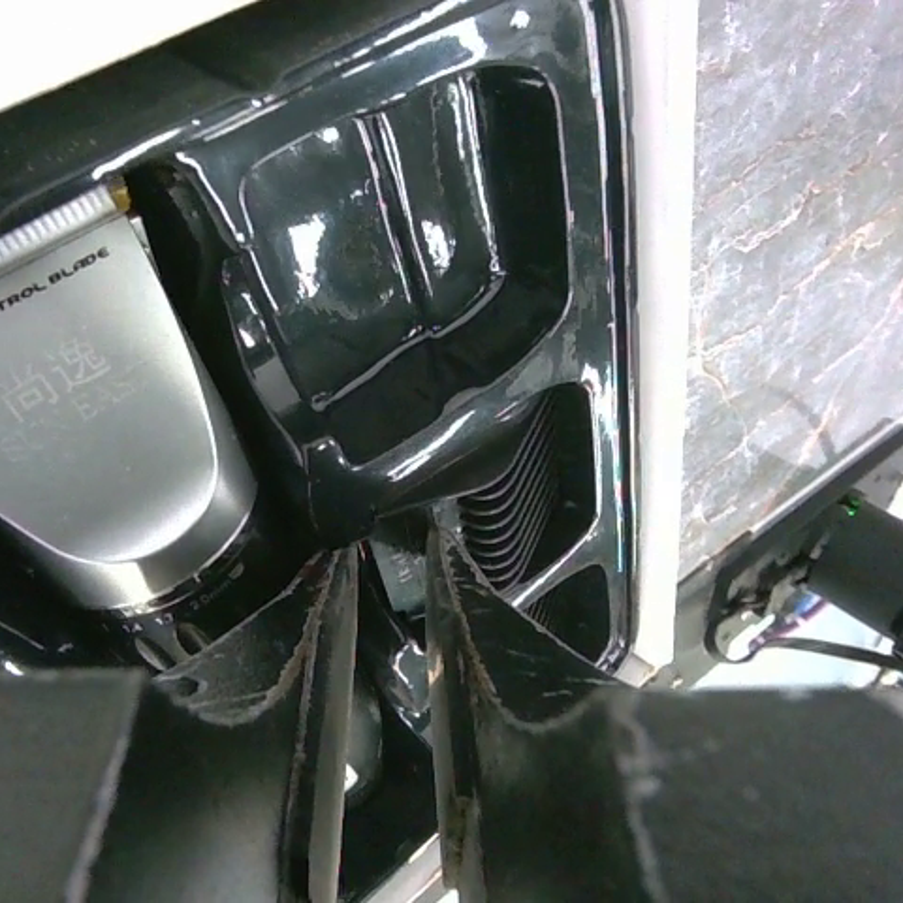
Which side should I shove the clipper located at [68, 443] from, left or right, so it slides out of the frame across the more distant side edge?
left
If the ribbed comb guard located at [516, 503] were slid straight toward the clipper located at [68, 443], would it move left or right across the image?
left
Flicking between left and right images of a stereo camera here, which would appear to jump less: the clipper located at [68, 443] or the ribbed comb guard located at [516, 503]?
the ribbed comb guard
